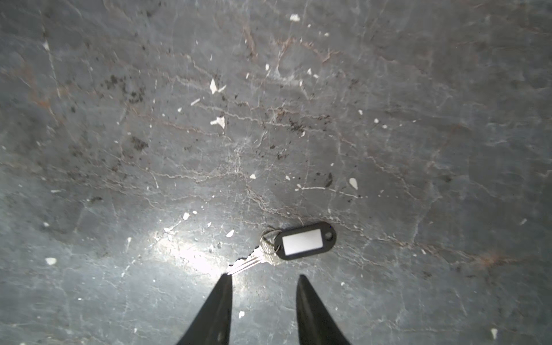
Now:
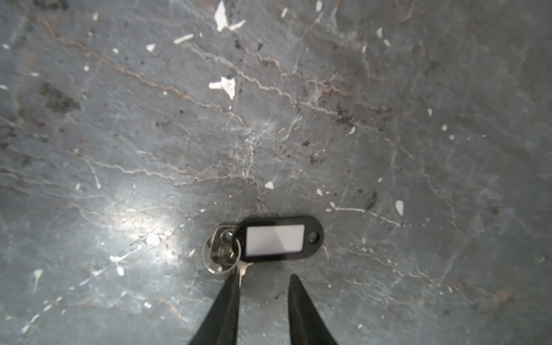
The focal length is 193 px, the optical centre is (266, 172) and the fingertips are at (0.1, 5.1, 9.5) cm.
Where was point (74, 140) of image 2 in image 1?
[146, 163]
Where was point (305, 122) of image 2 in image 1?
[270, 133]
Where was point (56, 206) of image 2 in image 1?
[138, 200]
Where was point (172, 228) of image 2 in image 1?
[197, 209]
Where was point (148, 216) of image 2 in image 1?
[183, 202]
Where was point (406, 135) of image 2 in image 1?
[345, 131]
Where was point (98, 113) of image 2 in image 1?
[156, 147]
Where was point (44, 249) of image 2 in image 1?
[132, 225]
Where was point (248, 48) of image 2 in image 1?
[229, 99]
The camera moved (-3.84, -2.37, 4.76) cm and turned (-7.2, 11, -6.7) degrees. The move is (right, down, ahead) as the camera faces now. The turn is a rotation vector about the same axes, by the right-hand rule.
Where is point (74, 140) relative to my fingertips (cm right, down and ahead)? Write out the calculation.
In image 1: (146, 163)
Lens distortion: small
Without the rotation = (146, 163) rotated by (7.2, -11, 6.7) degrees = (87, 116)
Parallax in y = 116 − 140 = -24 px
Pixels from centre = 116 − 172 = -56 px
Depth = (focal length × move down − pixels from centre × move ahead) ÷ parallax = (193 × (-2.37) − (-56) × 4.76) ÷ (-24) = (-457.41 − (-266.56)) ÷ (-24) = -190.85 ÷ (-24) = 8.0 cm
Right of the camera = (x − centre x) × depth ÷ focal length = (74 − 266) × 8.0 ÷ 193 = -8.0 cm
Down from the camera = (y − centre y) × depth ÷ focal length = (140 − 172) × 8.0 ÷ 193 = -1.3 cm
From the fingertips = (right, down, depth) − fingertips = (-8.0, -1.3, 8.0) − (0.1, 5.1, 9.5) = (-8.1, -6.4, -1.5) cm
Is that point where the fingertips would close? no
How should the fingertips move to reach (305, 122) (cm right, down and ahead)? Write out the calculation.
In image 1: (270, 133)
Lens distortion: small
Without the rotation = (270, 133) rotated by (7.2, -11, 6.7) degrees = (238, 105)
Parallax in x = 238 − 305 = -67 px
Pixels from centre = 238 − 266 = -28 px
Depth = (focal length × move right − pixels from centre × move ahead) ÷ parallax = (193 × (-3.84) − (-28) × 4.76) ÷ (-67) = (-741.12 − (-133.28)) ÷ (-67) = -607.84 ÷ (-67) = 9.1 cm
Right of the camera ≈ 1.9 cm
Down from the camera ≈ -2.2 cm
From the fingertips = (right, down, depth) − fingertips = (1.9, -2.2, 9.1) − (0.1, 5.1, 9.5) = (1.8, -7.3, -0.4) cm
Is that point where the fingertips would close? no
